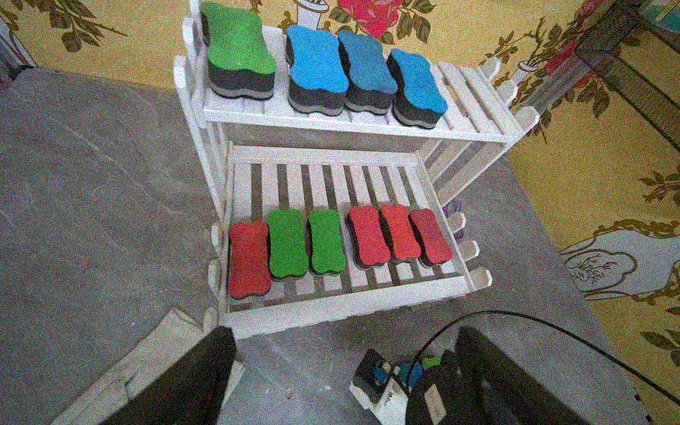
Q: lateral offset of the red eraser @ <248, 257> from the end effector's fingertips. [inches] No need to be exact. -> Maybe 4 in to the left.
